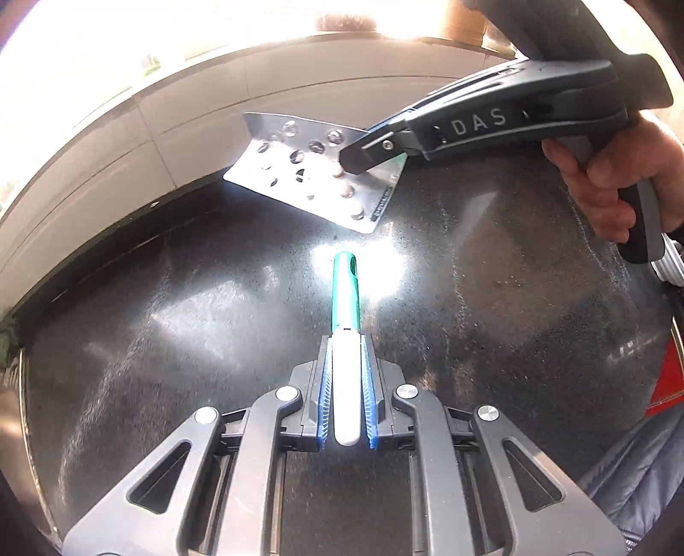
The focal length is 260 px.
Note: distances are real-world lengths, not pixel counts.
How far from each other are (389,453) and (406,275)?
0.152m

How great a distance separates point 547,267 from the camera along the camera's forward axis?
0.777 ft

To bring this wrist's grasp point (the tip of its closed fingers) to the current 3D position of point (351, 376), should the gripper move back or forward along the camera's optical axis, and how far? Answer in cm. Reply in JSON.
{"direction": "back", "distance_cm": 2.5}

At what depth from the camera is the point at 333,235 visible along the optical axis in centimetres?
25.9

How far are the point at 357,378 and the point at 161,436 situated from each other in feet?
0.636

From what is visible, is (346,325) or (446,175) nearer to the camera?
(346,325)

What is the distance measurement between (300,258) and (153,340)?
171 millimetres

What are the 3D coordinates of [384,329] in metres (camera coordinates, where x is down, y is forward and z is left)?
(0.042, 0.208, -0.033)

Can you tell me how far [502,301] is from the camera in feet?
0.714

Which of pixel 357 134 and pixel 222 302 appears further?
pixel 222 302

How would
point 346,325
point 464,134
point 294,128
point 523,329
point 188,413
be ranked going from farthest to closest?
1. point 523,329
2. point 188,413
3. point 294,128
4. point 346,325
5. point 464,134

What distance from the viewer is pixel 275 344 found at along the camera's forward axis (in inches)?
7.97

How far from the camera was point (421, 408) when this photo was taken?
70 millimetres

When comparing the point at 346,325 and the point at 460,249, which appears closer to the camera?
the point at 346,325

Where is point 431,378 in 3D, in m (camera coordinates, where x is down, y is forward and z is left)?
(0.078, 0.185, -0.068)

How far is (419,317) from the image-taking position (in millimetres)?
212

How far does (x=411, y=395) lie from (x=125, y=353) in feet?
0.896

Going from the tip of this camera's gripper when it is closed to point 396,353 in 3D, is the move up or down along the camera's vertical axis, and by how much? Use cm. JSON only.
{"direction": "down", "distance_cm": 2.5}

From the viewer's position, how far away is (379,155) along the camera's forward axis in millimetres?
129

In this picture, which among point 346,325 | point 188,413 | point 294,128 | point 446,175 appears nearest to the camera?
point 346,325

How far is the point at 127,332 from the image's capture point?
0.666 feet

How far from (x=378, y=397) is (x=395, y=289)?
0.155 meters

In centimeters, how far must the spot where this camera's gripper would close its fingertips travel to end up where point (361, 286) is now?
10.3

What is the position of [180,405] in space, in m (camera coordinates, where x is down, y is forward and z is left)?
(0.108, 0.171, 0.138)

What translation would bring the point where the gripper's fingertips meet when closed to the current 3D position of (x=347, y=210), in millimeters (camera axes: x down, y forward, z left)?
(-73, 18, -3)

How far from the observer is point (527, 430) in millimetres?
153

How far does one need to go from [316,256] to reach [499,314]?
181 millimetres
